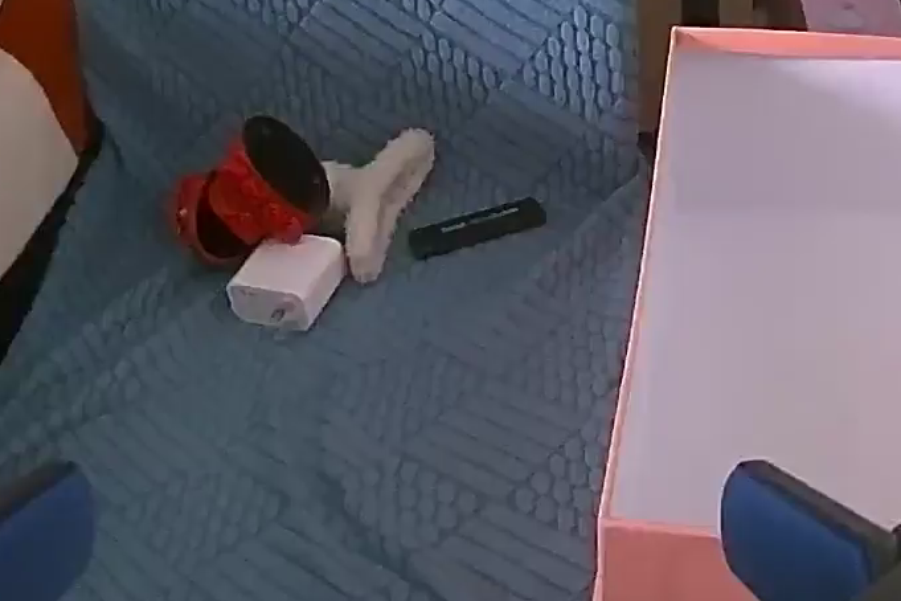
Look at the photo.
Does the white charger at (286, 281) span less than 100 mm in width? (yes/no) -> yes
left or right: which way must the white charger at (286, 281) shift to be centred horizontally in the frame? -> right
